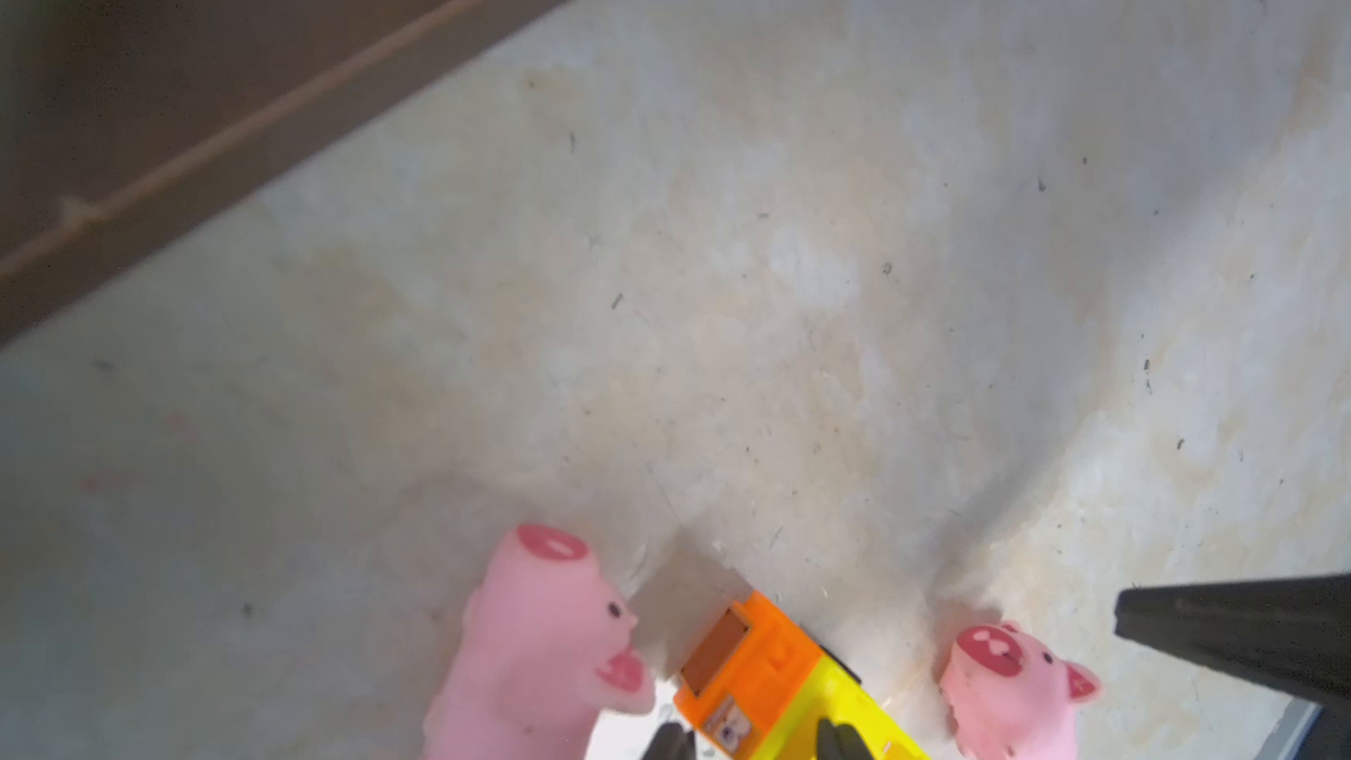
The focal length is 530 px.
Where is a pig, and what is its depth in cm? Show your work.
Position in the image: (1013, 691)
Edges: (978, 759), (1048, 649)
Size in pixels = sqrt((1048 - 978)**2 + (759 - 649)**2) = 130 px
Actual size ~ 3.4 cm
Depth = focal length * actual size / size in pixels = 530 * 3.4 / 130 = 13.9 cm
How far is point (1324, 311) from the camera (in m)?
0.226
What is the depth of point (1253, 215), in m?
0.194
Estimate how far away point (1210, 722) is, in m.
0.221
